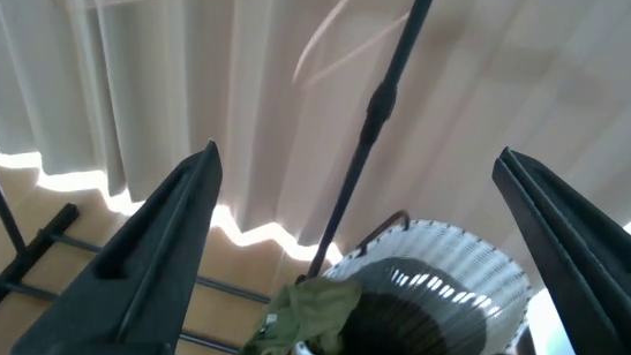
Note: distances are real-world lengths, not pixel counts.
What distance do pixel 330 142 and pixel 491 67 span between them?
44.4 cm

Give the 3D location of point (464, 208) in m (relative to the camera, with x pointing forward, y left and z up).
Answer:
(1.105, -0.446, -0.091)

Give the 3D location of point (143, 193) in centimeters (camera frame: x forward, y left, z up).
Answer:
(123.4, 55.0, -5.0)

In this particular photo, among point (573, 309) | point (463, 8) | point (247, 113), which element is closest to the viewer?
point (573, 309)

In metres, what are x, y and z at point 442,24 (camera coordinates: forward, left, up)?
(0.787, -0.271, 0.326)

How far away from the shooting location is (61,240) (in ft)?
3.621

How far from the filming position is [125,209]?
4.033 ft

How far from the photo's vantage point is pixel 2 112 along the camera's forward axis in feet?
3.544

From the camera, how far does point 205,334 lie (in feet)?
3.321

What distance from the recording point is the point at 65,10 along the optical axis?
33.07 inches

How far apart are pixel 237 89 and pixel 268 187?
14.04 inches

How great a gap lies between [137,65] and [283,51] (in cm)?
35.3

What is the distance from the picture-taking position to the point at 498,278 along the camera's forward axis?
0.846 m

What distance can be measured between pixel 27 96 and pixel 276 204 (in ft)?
2.451

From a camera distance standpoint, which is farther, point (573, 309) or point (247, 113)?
point (247, 113)

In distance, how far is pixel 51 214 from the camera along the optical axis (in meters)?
1.167

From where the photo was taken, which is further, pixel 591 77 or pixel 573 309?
pixel 591 77

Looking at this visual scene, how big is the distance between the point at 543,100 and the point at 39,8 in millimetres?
1159

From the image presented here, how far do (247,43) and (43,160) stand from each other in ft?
2.675

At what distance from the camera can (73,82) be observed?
3.191ft

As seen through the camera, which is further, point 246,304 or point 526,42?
point 246,304

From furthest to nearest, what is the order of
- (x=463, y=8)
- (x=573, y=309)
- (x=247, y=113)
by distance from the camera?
(x=247, y=113)
(x=463, y=8)
(x=573, y=309)

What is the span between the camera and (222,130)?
3.415 feet
